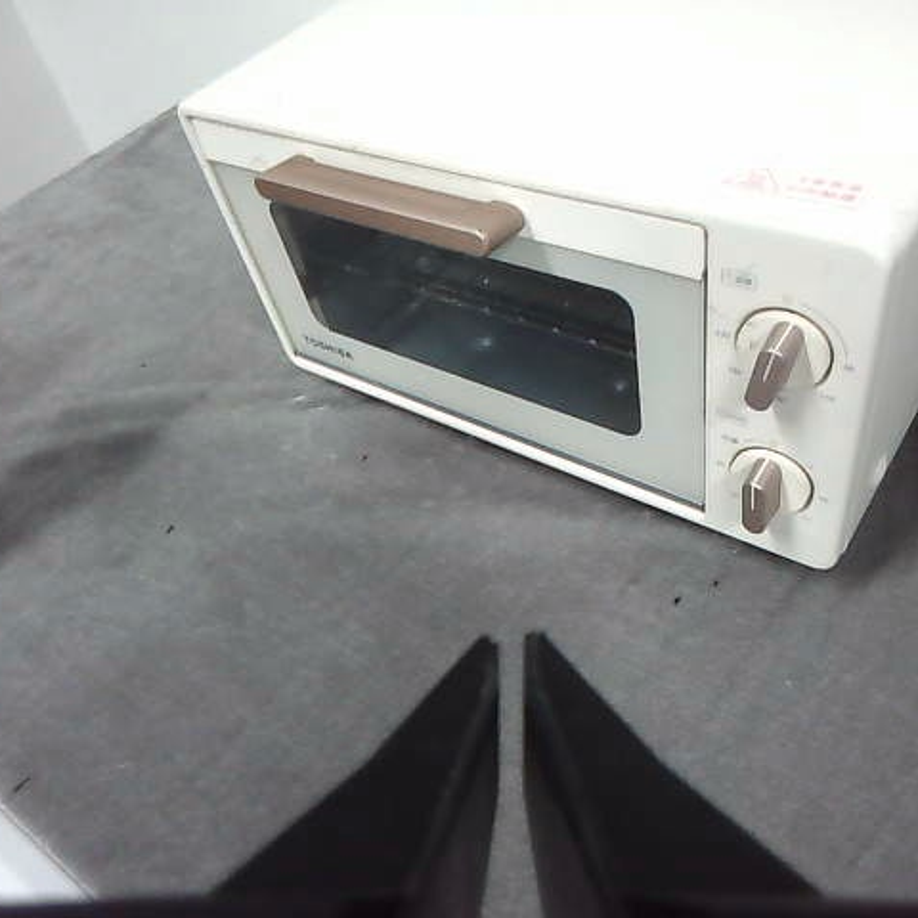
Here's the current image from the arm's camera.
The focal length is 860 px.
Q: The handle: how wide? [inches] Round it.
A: Maybe 1 inch.
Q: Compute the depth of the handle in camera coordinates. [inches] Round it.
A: Roughly 14 inches from the viewpoint.
